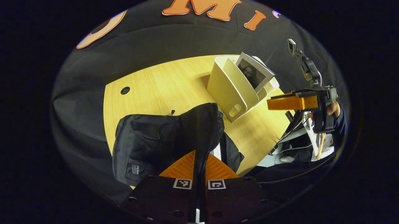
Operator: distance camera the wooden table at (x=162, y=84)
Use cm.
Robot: ~47.0 centimetres
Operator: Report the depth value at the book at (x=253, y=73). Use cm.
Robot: ~32.4 centimetres
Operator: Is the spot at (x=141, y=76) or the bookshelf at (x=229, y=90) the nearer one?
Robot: The bookshelf at (x=229, y=90)
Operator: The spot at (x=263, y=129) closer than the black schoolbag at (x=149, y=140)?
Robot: No
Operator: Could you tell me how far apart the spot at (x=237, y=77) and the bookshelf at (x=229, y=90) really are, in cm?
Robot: ~9.4 centimetres
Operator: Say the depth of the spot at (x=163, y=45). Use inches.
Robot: ~15.2 inches
